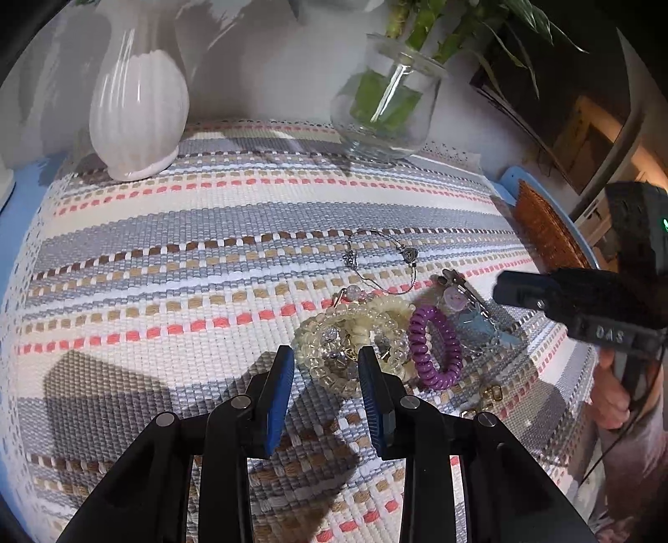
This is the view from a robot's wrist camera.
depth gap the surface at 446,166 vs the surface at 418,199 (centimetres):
11.4
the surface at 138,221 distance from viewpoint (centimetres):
14.6
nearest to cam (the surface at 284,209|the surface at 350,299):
surface at 350,299
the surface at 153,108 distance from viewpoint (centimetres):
12.3
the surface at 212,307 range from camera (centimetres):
13.3
